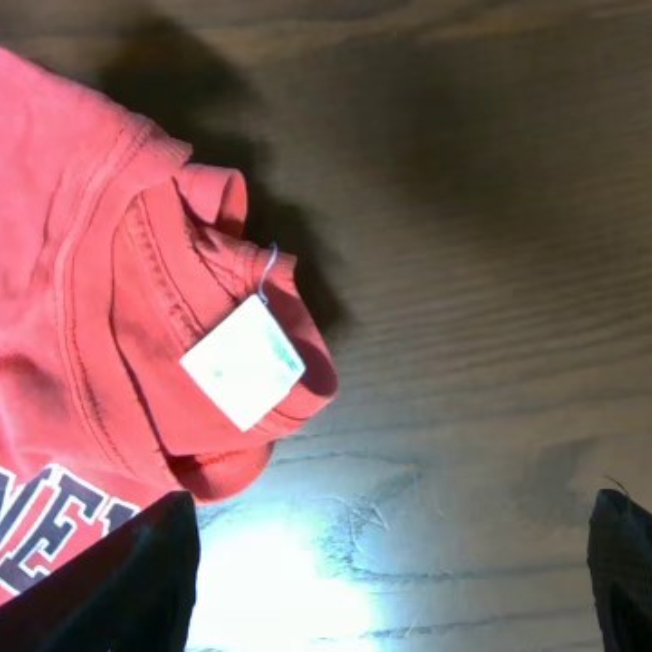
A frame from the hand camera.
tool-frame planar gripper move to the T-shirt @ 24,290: 11.8 cm left and 0.3 cm up
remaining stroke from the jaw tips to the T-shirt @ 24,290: 10.2 cm
